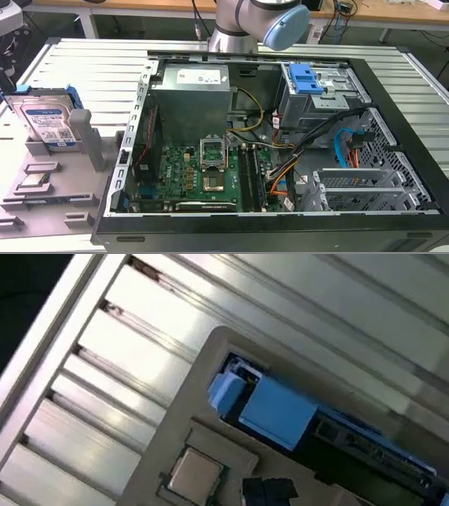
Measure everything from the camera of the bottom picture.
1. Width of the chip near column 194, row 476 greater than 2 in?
no
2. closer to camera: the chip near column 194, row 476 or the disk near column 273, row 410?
the disk
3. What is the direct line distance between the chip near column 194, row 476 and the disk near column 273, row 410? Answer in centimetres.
16.4 cm
